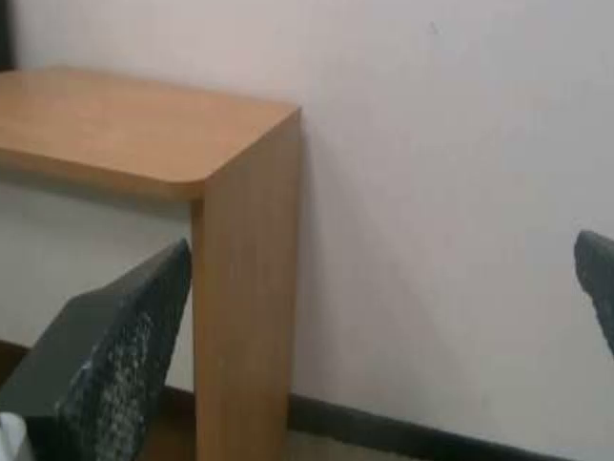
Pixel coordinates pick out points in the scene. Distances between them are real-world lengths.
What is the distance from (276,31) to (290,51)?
0.090 ft

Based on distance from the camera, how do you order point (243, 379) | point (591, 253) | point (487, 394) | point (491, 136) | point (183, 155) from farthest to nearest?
1. point (487, 394)
2. point (491, 136)
3. point (243, 379)
4. point (183, 155)
5. point (591, 253)

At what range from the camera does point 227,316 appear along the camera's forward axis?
0.490 m

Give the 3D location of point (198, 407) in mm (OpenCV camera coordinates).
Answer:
(-104, 128, 455)

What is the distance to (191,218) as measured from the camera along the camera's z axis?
1.347 ft

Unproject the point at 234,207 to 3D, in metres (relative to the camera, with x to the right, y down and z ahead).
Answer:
(-0.073, -0.017, 0.474)

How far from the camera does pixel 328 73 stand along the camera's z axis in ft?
2.211

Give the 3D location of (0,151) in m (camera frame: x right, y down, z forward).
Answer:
(-0.270, -0.052, 0.430)

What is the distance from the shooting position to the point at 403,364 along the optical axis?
77.4cm

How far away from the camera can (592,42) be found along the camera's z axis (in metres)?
0.589

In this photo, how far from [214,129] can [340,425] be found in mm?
482

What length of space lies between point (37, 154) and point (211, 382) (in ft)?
0.719

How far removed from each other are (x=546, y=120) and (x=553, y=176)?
62 millimetres

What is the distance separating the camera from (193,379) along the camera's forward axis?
1.490 ft

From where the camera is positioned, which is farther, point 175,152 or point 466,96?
point 466,96

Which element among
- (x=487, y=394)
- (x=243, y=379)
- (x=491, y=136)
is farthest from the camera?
(x=487, y=394)

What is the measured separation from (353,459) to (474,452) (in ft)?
0.695

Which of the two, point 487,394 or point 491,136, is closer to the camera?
point 491,136

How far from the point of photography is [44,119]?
1.663 ft

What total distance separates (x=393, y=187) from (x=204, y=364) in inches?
14.39

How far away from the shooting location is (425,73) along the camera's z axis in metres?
0.645

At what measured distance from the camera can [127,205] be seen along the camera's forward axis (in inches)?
16.60

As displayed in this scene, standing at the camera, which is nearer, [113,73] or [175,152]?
[175,152]
